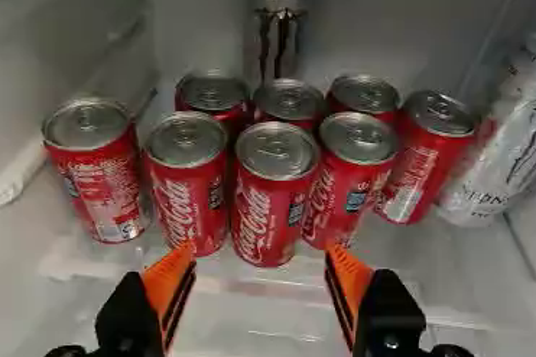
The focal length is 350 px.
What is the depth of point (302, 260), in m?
0.282
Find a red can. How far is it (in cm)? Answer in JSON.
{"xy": [276, 152], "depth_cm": 21.8}
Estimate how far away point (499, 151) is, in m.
0.254
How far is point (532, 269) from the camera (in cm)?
28.7
